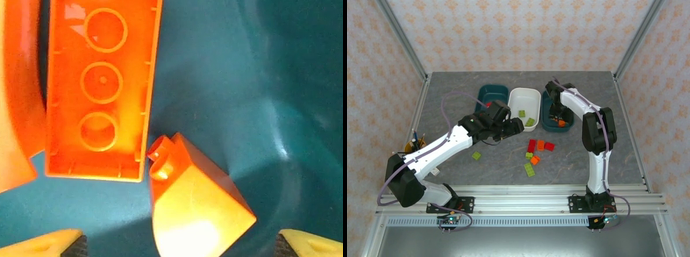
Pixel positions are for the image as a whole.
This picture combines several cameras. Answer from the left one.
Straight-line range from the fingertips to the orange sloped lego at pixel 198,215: 1.1 centimetres.
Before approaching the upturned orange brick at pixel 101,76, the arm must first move 2.4 centimetres to the left and 3.8 centimetres up.
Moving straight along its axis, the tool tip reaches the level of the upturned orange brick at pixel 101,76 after 3.0 centimetres.
